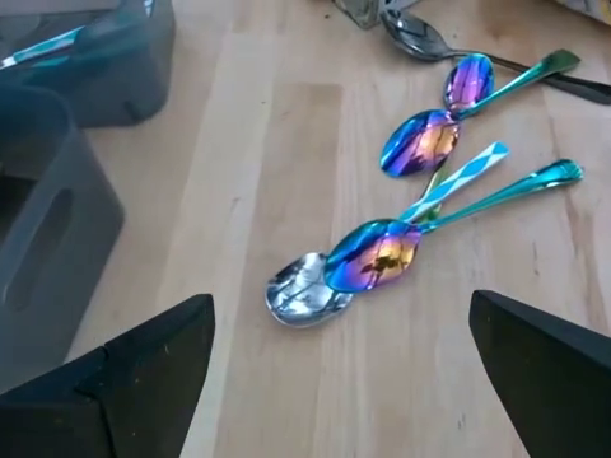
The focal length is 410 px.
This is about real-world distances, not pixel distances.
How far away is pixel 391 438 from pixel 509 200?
0.503 ft

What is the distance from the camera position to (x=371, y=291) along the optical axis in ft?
0.743

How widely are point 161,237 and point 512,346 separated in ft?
0.671

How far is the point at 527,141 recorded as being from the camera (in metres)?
0.268

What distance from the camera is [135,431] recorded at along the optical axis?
0.067 meters

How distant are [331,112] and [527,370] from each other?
0.751 feet

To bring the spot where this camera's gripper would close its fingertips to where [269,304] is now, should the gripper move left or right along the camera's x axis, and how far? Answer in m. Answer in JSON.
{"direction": "left", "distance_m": 0.027}

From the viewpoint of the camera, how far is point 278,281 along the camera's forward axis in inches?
8.27

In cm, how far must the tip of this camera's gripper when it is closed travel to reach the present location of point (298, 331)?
11.4

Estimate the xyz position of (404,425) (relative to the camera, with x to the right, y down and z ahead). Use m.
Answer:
(0.047, 0.094, 0.196)

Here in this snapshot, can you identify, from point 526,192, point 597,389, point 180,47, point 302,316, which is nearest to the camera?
point 597,389

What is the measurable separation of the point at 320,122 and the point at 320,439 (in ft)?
0.629

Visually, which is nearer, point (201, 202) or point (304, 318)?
point (304, 318)

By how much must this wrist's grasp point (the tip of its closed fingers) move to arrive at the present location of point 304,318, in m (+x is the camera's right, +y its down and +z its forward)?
(-0.009, 0.024, 0.093)

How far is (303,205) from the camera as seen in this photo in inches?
9.89

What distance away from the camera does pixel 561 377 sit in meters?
0.074

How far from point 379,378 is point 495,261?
94 mm

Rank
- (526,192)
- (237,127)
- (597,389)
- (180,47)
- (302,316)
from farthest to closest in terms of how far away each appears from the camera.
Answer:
(180,47), (237,127), (526,192), (302,316), (597,389)

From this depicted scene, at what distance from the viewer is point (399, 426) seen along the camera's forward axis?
0.196 meters

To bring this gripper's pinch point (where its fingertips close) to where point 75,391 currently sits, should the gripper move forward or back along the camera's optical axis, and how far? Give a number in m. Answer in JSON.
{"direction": "back", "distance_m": 0.051}

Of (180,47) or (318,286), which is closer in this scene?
(318,286)

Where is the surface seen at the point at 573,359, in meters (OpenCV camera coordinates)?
(0.046, 0.023, 0.071)

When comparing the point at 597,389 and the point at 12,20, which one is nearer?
the point at 597,389

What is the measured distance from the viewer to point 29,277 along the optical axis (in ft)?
0.571

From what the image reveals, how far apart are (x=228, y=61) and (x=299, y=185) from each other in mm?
122

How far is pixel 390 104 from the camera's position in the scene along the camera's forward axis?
11.20 inches

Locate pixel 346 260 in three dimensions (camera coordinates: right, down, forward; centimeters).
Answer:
(2.2, 1.7, 21.9)
